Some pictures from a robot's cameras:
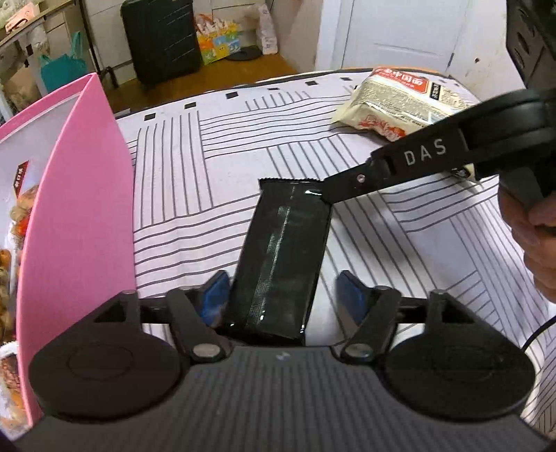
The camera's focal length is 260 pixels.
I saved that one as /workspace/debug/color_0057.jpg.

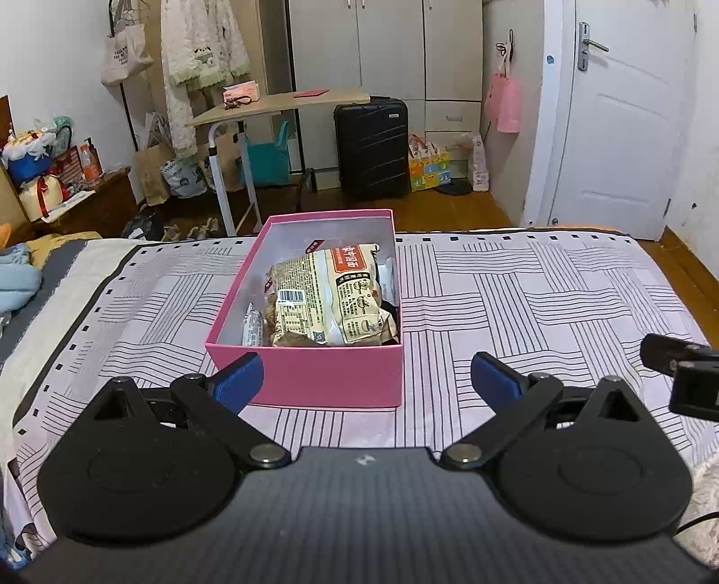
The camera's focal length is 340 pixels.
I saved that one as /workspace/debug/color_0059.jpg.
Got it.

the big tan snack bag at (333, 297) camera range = 369 millimeters
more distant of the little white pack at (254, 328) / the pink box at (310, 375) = the little white pack
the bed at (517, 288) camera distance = 512 millimeters
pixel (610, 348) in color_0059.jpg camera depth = 388 millimeters
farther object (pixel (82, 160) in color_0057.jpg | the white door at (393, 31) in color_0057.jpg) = the white door at (393, 31) in color_0057.jpg
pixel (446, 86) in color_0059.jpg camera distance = 1604 millimeters
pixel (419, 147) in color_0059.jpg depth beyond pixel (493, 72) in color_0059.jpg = 345 millimeters
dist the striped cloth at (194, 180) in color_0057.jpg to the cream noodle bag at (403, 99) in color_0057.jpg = 227 millimeters
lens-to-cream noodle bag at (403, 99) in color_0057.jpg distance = 236 millimeters
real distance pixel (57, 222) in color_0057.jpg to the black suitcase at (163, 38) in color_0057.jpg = 1340 millimeters
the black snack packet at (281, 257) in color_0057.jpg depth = 159 millimeters
